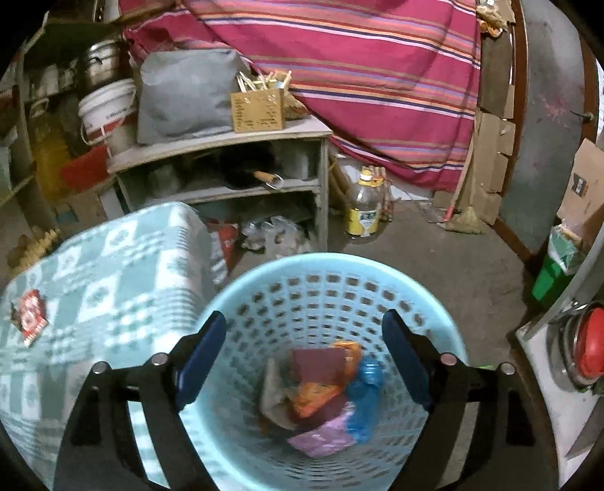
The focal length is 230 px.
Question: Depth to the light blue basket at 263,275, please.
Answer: 0.243 metres

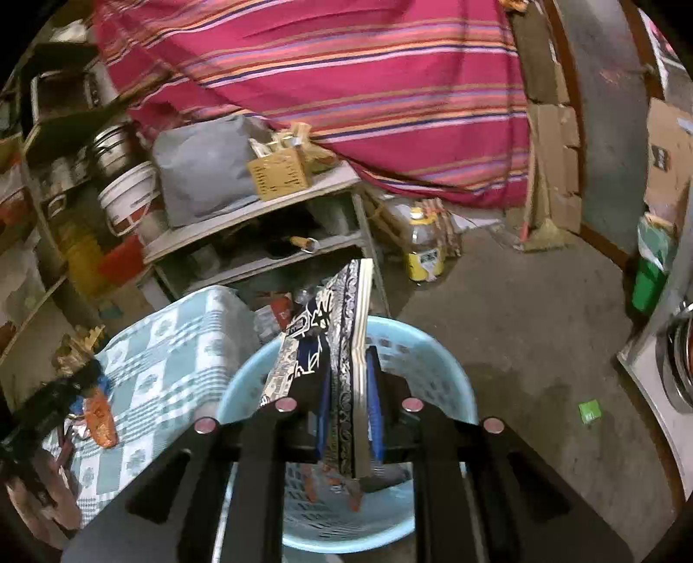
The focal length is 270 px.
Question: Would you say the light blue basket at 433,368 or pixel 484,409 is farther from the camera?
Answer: pixel 484,409

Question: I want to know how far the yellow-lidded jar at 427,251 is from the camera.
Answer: 1.003 metres

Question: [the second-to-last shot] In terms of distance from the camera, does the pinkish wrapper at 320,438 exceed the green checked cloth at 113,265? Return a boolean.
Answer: false

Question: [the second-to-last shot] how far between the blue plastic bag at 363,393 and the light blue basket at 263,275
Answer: 0.212 metres

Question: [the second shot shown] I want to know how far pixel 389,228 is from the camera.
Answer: 1.101 metres

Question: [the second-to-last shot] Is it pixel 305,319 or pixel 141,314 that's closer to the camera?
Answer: pixel 141,314

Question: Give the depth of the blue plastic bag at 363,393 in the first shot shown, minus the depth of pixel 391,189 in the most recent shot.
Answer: -0.839 metres

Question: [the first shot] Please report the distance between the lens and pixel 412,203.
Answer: 1.366 metres

